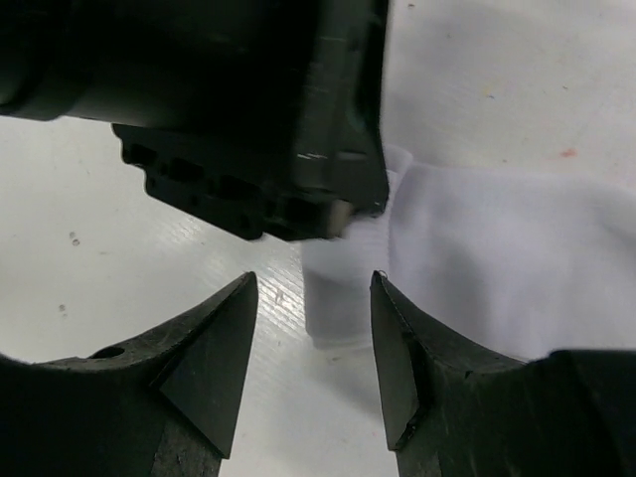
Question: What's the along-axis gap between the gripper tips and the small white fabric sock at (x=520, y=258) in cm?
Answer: 2.6 cm

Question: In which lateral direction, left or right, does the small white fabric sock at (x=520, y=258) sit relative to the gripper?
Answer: Right

